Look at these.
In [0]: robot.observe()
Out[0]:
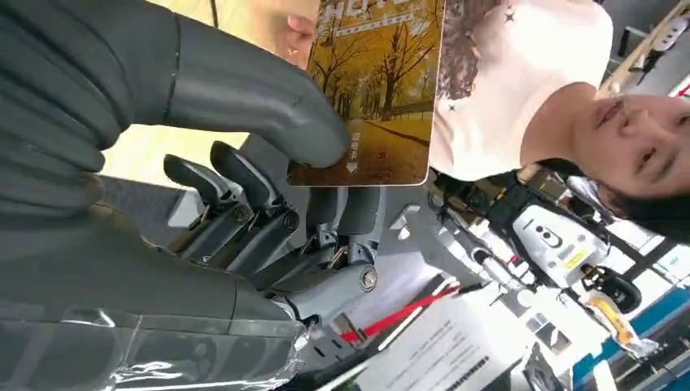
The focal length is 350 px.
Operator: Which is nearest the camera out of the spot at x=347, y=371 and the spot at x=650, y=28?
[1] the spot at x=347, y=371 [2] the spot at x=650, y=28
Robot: [1]
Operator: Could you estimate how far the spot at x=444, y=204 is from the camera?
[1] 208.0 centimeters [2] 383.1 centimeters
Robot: [1]
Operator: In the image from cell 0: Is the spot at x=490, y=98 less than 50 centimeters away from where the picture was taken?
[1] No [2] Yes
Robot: [1]
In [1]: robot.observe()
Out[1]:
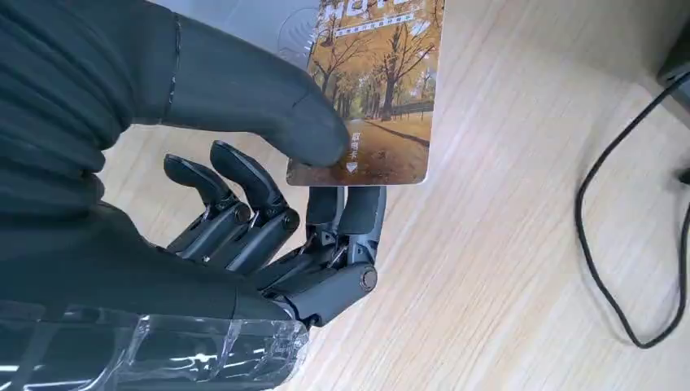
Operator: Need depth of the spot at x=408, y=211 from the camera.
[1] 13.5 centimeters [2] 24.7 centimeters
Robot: [2]
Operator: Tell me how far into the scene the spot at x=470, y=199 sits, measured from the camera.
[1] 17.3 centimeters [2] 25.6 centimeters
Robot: [2]
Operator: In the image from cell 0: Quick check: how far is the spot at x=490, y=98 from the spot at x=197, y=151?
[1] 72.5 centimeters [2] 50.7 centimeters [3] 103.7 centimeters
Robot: [2]
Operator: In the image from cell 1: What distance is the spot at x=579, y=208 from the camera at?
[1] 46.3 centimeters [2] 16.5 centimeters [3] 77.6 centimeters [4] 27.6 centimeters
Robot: [4]
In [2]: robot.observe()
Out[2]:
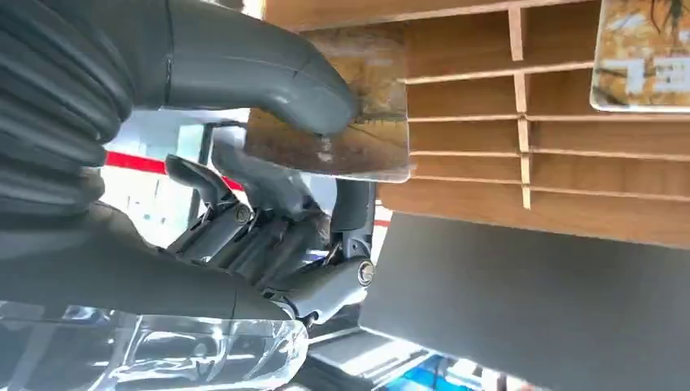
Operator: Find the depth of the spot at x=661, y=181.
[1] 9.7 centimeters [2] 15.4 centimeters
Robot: [2]
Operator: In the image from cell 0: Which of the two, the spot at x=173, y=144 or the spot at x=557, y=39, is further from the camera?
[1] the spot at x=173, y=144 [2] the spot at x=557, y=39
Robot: [2]
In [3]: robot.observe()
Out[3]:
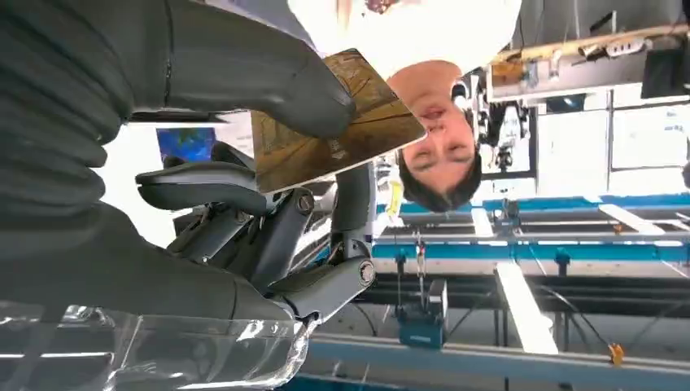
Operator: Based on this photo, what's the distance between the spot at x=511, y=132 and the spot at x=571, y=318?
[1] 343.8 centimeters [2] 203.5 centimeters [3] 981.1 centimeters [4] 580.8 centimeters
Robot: [2]
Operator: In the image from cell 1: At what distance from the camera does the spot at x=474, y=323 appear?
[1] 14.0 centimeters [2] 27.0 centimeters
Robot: [2]
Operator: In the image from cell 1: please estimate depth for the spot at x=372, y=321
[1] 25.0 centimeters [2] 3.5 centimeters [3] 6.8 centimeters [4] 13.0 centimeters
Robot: [1]
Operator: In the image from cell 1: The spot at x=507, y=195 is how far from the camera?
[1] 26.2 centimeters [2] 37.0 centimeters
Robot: [1]
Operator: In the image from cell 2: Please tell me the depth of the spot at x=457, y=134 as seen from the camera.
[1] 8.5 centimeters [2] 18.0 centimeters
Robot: [2]
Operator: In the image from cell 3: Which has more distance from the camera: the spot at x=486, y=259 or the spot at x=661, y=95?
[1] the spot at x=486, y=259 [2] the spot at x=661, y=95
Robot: [1]
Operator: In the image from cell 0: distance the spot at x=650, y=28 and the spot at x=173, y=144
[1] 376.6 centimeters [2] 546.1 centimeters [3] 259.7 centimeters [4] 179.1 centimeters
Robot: [3]
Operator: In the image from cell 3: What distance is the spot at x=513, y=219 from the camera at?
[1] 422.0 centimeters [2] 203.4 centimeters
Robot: [1]
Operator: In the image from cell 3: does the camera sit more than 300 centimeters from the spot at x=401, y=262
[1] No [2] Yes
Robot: [2]
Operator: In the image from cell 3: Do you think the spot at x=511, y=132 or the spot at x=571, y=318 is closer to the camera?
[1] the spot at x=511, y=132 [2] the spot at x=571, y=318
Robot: [2]
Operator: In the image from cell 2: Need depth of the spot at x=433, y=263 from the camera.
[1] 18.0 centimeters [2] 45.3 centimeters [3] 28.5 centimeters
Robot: [3]
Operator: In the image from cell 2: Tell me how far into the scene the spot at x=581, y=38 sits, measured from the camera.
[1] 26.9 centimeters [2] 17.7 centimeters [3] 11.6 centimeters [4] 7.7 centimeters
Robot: [3]
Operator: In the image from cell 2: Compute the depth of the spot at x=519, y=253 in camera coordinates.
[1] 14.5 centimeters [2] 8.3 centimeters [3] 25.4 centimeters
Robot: [3]
